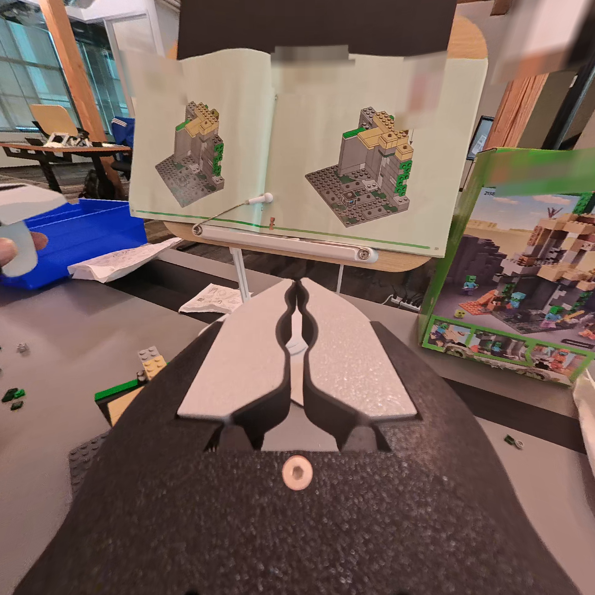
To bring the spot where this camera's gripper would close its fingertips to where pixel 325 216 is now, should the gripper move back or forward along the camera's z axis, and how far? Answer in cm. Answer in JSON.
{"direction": "forward", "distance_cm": 11.5}

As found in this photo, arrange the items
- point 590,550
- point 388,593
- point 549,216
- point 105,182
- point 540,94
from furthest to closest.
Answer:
point 105,182 → point 540,94 → point 549,216 → point 590,550 → point 388,593

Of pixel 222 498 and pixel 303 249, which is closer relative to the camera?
pixel 222 498

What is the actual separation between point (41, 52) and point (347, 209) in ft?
27.909

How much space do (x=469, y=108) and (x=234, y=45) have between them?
247 millimetres

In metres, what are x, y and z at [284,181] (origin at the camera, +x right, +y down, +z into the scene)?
(-0.014, -0.125, 0.269)

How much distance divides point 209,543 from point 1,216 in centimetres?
24.0

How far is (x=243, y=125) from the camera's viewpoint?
0.262 metres

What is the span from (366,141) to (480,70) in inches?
4.26

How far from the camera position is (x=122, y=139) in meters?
3.501

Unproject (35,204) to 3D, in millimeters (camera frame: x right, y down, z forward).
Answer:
(-192, -68, 183)

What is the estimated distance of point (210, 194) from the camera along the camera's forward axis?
281 millimetres

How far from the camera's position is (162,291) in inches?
19.33

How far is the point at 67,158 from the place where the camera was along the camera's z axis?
2.558 metres

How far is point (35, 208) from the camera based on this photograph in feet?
0.603

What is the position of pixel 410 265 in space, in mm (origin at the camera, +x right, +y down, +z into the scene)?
(119, -34, 261)

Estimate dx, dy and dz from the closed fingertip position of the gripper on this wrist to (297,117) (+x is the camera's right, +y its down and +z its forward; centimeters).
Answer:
(-0.1, -17.7, 11.4)

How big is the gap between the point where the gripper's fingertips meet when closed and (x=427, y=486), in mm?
109

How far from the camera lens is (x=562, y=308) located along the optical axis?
11.79 inches

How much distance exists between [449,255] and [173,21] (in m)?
5.864

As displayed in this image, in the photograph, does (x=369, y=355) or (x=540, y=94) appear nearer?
(x=369, y=355)

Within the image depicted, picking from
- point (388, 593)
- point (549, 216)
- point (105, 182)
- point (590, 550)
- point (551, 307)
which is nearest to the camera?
point (388, 593)

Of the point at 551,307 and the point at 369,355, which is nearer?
the point at 369,355

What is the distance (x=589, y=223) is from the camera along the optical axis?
259 mm

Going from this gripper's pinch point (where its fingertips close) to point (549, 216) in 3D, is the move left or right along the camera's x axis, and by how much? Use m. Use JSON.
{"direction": "right", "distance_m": 0.271}

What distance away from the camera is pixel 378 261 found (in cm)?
26.5

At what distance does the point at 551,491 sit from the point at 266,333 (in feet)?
1.086
